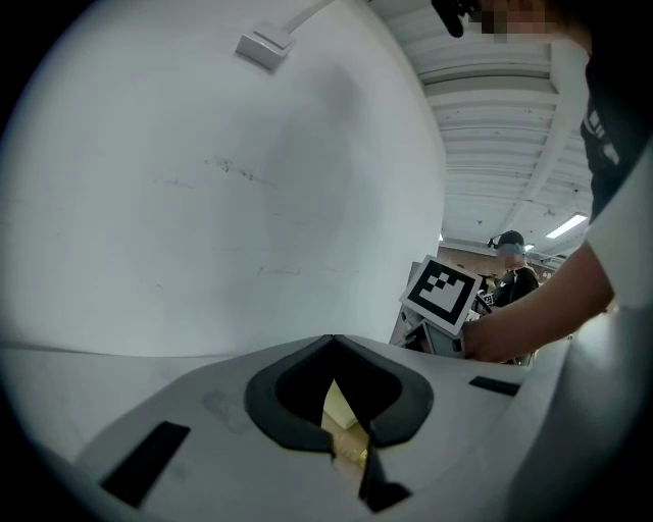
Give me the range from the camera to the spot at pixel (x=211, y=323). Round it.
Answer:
Roughly 21 cm
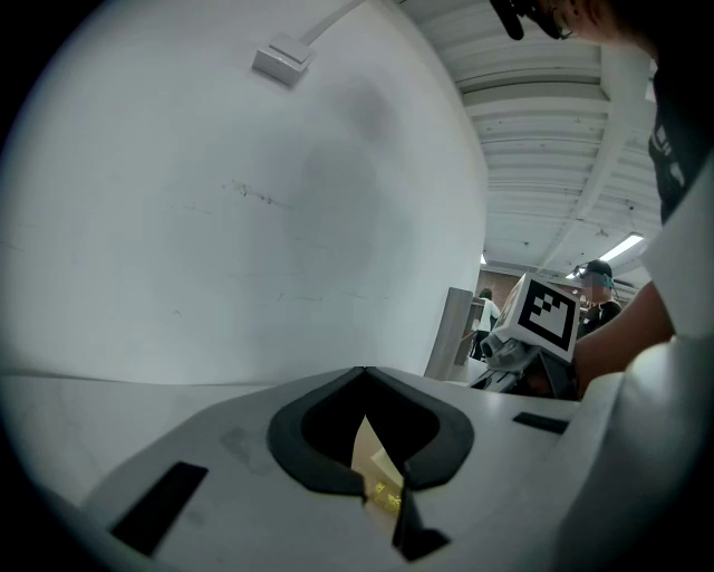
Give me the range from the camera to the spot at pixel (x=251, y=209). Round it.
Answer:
Roughly 21 cm
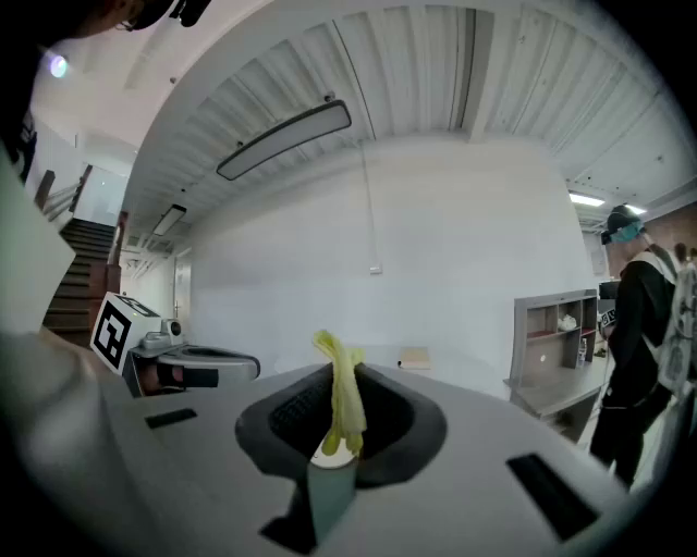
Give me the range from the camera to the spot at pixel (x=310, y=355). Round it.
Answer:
Roughly 131 cm
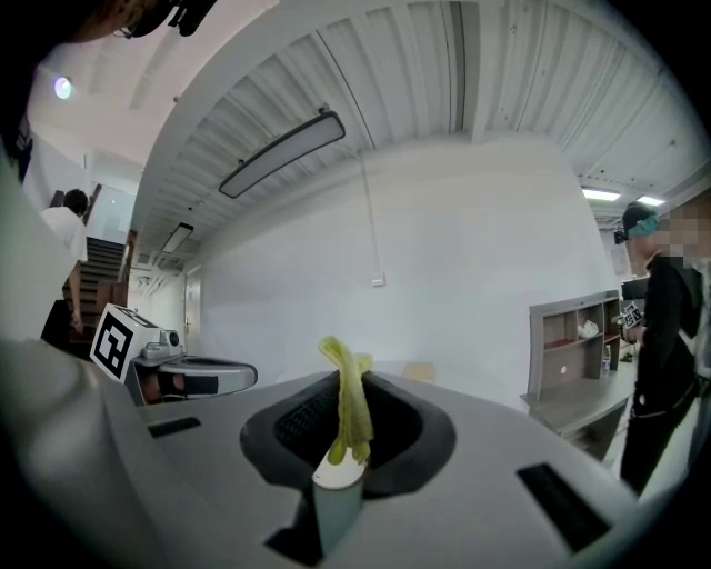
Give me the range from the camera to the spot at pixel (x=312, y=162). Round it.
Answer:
Roughly 145 cm
